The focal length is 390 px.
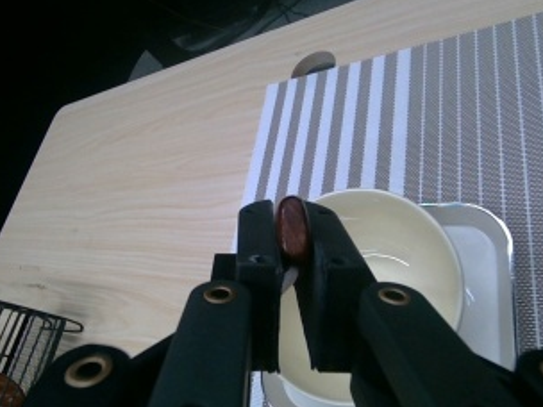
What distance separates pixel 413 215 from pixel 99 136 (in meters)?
0.52

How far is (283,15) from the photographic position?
5.527 feet

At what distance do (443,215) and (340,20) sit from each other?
26.2cm

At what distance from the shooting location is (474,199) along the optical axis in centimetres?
27.5

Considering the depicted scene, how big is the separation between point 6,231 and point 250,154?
48.9cm

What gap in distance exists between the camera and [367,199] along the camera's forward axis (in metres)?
0.24

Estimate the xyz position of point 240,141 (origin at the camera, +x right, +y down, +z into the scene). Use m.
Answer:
(-0.035, -0.067, 0.419)

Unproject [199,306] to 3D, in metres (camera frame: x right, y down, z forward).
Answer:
(-0.013, 0.018, 0.067)

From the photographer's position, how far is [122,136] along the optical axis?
55.4cm

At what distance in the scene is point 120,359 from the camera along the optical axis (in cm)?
5.7

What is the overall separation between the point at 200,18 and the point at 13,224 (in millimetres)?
1488

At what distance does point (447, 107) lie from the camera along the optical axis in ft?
1.03

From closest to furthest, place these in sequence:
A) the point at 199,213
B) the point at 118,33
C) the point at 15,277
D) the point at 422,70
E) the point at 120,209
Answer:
the point at 422,70
the point at 199,213
the point at 120,209
the point at 15,277
the point at 118,33

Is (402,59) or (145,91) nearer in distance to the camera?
(402,59)

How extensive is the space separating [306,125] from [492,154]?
0.529 feet

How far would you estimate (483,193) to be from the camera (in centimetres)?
27.4

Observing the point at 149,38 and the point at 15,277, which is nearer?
the point at 15,277

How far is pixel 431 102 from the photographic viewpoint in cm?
32.4

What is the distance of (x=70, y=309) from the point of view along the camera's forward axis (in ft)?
1.46

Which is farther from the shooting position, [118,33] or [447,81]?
[118,33]

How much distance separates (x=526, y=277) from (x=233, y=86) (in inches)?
13.99

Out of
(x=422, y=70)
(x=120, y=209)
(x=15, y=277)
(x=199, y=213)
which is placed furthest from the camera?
(x=15, y=277)

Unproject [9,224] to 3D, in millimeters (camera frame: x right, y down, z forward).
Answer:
(-444, 35, 624)
